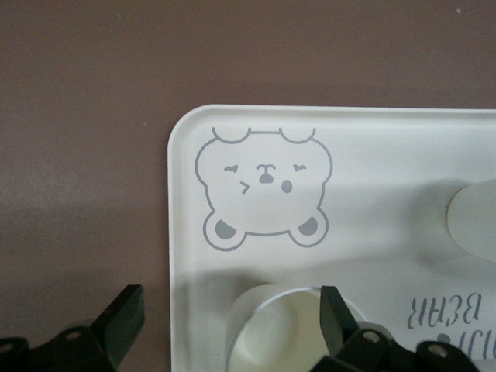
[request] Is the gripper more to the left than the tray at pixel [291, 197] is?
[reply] yep
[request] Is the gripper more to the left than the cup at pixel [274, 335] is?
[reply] yep
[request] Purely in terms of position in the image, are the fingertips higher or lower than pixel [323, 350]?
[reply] higher
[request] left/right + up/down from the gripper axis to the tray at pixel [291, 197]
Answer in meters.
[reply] right: 0.041 meters / up: 0.051 meters
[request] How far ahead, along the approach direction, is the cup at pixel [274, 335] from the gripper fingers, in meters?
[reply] 0.049 meters
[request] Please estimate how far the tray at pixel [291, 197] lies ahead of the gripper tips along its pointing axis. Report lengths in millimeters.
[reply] 67 millimeters
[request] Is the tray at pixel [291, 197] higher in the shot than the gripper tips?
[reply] yep
